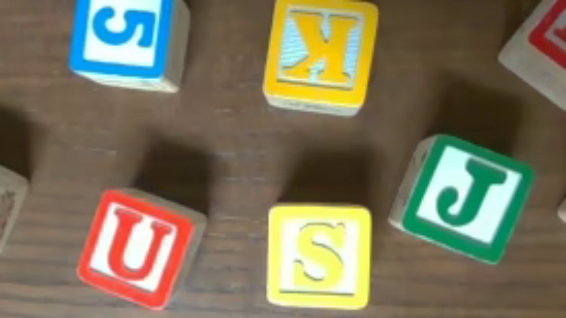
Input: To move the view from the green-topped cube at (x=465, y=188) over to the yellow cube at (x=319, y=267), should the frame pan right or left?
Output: left
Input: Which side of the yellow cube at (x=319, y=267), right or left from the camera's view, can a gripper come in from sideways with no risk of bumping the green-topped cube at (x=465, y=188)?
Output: left
